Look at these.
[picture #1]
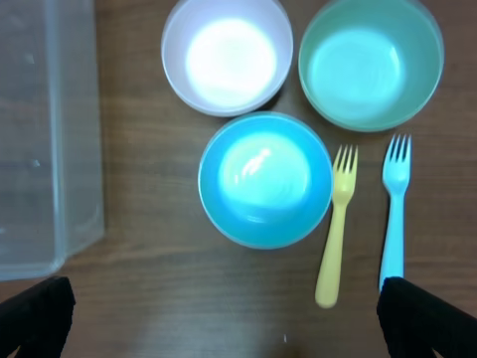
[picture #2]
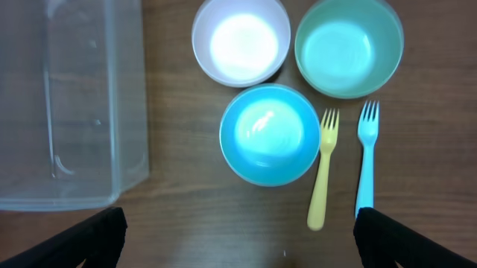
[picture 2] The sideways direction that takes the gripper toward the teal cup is right.
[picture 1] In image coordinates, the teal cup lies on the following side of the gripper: right.
